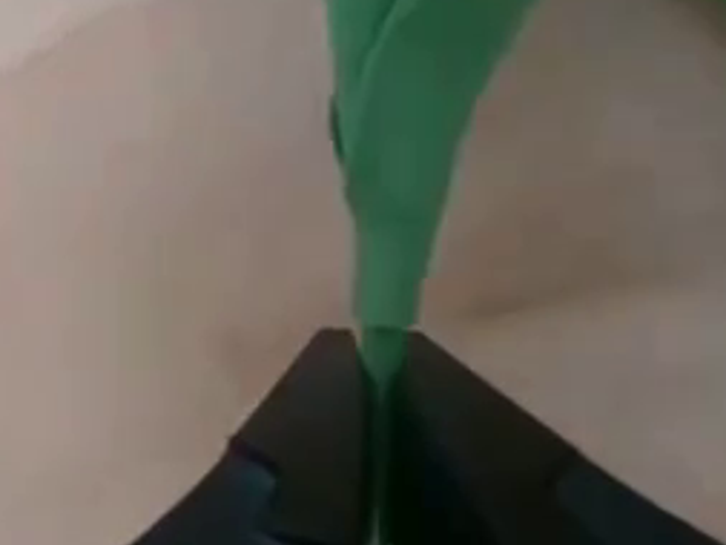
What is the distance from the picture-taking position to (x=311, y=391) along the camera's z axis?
0.086 meters

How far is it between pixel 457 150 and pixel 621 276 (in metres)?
0.028

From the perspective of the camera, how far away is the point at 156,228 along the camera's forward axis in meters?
0.133

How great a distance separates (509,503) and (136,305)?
0.265 feet

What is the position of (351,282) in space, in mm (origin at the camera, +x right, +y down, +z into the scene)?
(-2, 1, 129)

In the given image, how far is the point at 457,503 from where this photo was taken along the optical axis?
7.4 centimetres

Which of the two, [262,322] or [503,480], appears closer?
[503,480]

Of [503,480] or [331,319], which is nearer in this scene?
[503,480]

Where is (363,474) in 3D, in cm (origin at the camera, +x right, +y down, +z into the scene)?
(0.0, 1.5, 7.2)

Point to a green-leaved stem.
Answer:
[408, 58]

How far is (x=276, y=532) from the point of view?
6.1 centimetres

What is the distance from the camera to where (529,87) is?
4.88 inches

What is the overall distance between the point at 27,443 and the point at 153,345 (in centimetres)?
2.6

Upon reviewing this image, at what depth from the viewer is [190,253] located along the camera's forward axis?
5.22 inches

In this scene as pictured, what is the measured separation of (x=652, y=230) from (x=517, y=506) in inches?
2.67

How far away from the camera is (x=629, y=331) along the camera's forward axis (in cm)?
12.8

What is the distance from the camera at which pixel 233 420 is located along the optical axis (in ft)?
0.445
